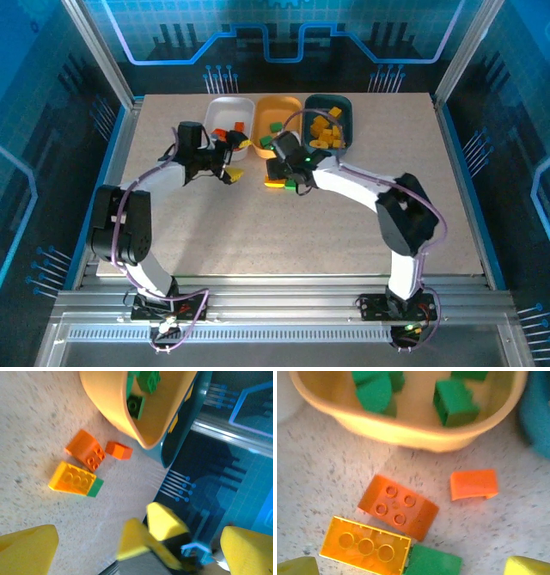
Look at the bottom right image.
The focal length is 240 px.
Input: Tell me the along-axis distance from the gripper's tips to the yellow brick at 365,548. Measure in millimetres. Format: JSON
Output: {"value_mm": 68}
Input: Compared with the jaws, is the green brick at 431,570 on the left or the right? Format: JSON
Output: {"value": "right"}
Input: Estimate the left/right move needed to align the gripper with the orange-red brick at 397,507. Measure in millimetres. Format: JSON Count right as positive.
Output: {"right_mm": -9}
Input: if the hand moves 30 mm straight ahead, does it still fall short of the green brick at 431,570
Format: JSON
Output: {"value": true}
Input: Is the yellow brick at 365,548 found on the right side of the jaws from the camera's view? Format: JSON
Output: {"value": false}
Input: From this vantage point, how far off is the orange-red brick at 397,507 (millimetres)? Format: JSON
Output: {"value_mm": 182}
